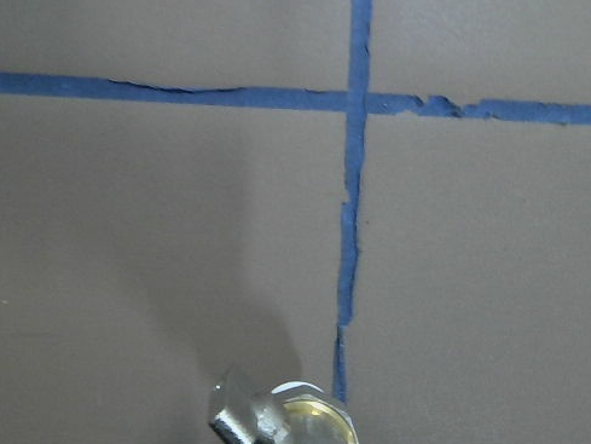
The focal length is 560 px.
How far off is point [88, 372] from whoever took this picture? [centimetres] Number only.
25.5
Could you estimate how far point [494, 75] is from the camera? [centimetres] Number only.
26.9
Point [352, 93] — depth? [centimetres] Number only.
26.3
What is the Euclidean distance between point [409, 149] and point [311, 184]? [centimetres] Number only.
4.9
Has point [484, 29] got more than 17 centimeters of space between it and the camera? Answer yes or no.
yes
